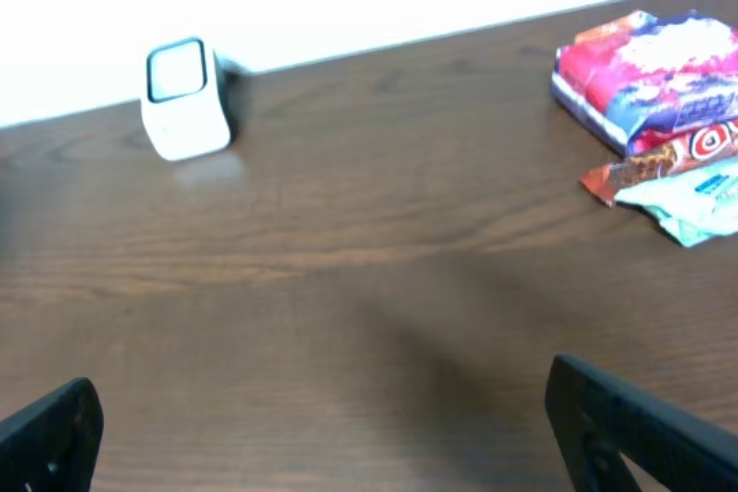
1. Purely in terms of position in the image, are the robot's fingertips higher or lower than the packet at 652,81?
lower
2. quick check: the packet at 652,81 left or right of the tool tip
right
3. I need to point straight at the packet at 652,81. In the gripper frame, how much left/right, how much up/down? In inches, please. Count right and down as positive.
10.6, -1.7
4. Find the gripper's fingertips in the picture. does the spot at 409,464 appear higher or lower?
lower
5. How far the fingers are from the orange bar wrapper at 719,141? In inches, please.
16.2
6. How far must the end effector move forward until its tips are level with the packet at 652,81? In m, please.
0.300
